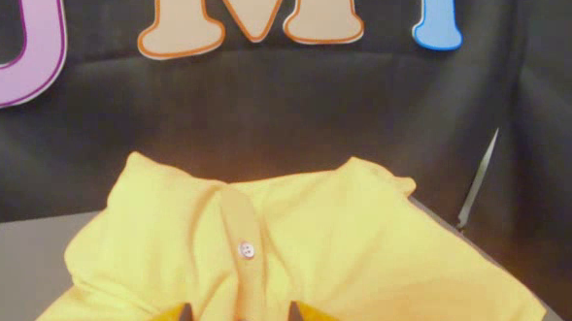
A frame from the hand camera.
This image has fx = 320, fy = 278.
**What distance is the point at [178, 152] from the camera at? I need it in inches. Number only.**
19

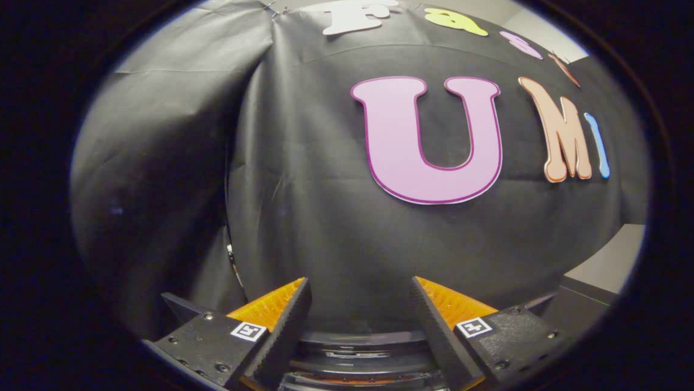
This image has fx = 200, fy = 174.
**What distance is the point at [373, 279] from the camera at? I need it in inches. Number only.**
13

